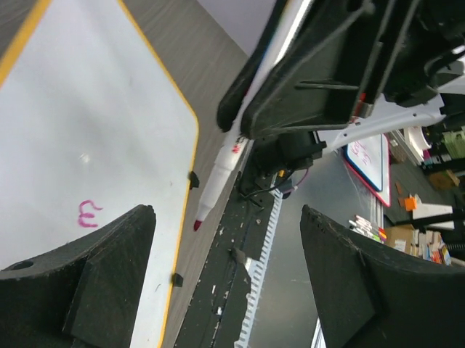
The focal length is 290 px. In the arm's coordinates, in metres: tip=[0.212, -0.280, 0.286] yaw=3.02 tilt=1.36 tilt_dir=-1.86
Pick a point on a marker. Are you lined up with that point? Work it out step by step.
Marker: pixel (219, 175)
Spot straight below the gripper: (88, 263)
Gap right in the image: about -0.013 m, after correcting for the viewing angle (in raw pixels, the point is right of the landing spot)
Gap up in the image: about 0.014 m
Image right, in the arm's axes = (cos(yaw), sin(yaw)) = (cos(3.02), sin(3.02)) = (-0.993, 0.121)
Image up, in the arm's axes = (-sin(yaw), cos(yaw)) = (-0.121, -0.993)
Move = gap right * image right + gap up * image up = -0.013 * (-0.993, 0.121) + 0.014 * (-0.121, -0.993) = (0.011, -0.015) m
Target = tip + move = (0.212, -0.280) + (0.011, -0.015) = (0.223, -0.295) m
Distance to move = sqrt(0.011^2 + (-0.015)^2) = 0.019 m
Lined up (within 0.02 m)? 0.019 < 0.02, so yes
